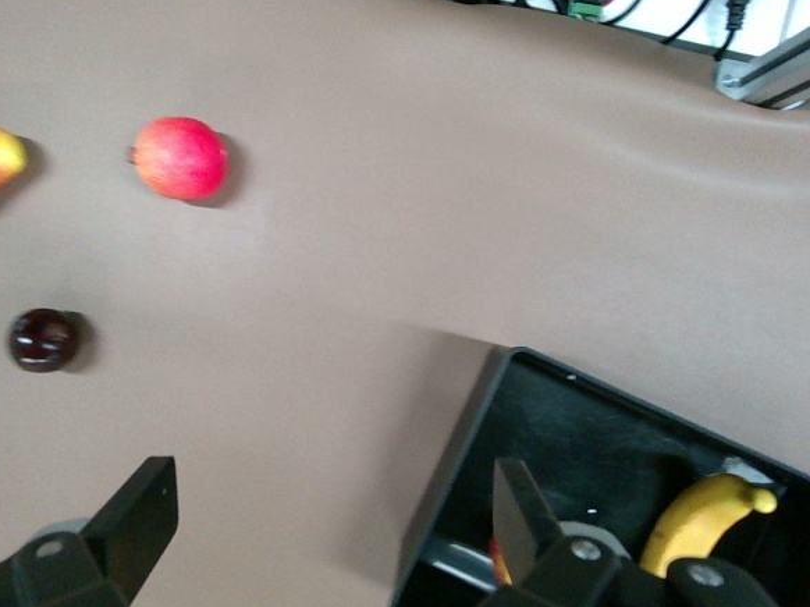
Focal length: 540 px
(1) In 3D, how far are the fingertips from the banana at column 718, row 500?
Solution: 43.5 centimeters.
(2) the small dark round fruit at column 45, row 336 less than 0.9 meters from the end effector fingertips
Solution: Yes.
